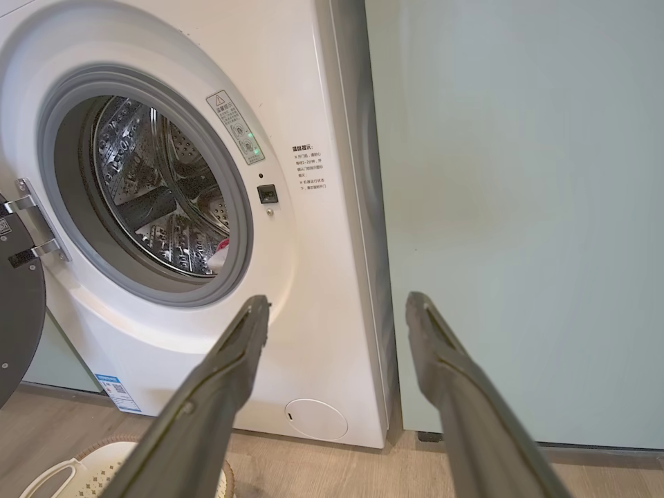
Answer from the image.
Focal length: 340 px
How far away does pixel column 405, row 421 sit from the point where this was shot? Answer in a sentence. Answer: It's roughly 51.8 centimetres from the lens.
How far away does pixel column 400, row 335 sit from the point where this was shot? Answer in a sentence. Answer: It's roughly 44.6 centimetres from the lens.
How far away does pixel column 662, row 377 sit from the point where this was shot? Answer in a sentence. Answer: It's roughly 38.8 centimetres from the lens.
How far away does pixel column 344, row 223 sit from the point where this was shot? Answer in a sentence. Answer: It's roughly 37.8 centimetres from the lens.
How far away does pixel column 1, row 382 sit from the point where this was shot? Answer in a sentence. Answer: It's roughly 47.5 centimetres from the lens.
How far away does pixel column 546, row 303 sit from the point where this was shot? Answer in a sentence. Answer: It's roughly 37.6 centimetres from the lens.
